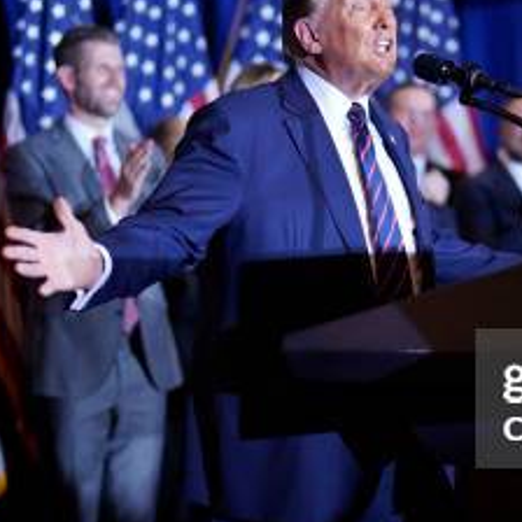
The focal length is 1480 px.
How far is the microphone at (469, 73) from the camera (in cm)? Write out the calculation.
Edges: (415, 57), (513, 95)
Physical size across the view: about 16.3 cm
Apparent size = sqrt((513 - 415)^2 + (95 - 57)^2) = 105 px
Distance = focal length * physical size / apparent size = 1480 * 16.3 / 105 = 229.8 cm
